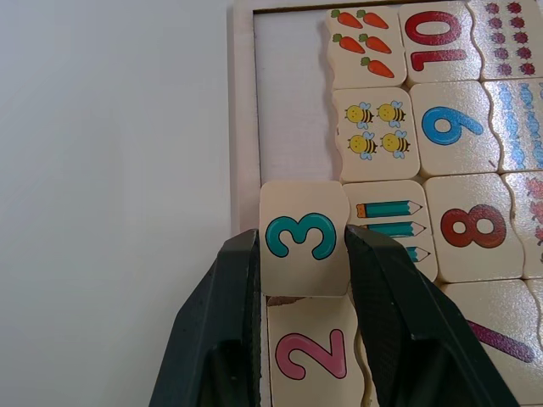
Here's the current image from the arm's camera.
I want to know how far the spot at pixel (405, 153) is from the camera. about 0.115 m
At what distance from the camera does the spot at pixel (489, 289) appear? about 0.103 m
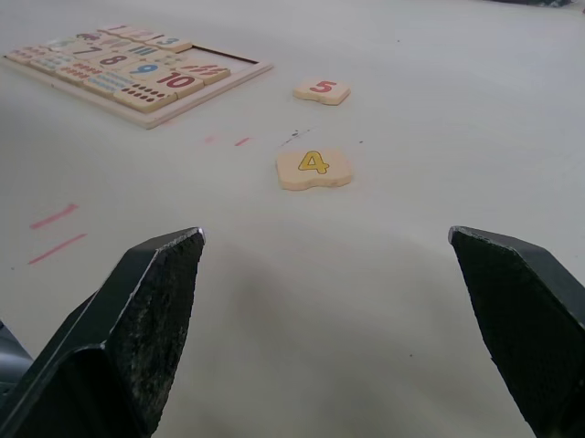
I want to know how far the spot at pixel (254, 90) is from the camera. about 0.253 m
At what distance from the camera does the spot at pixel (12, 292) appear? about 0.125 m
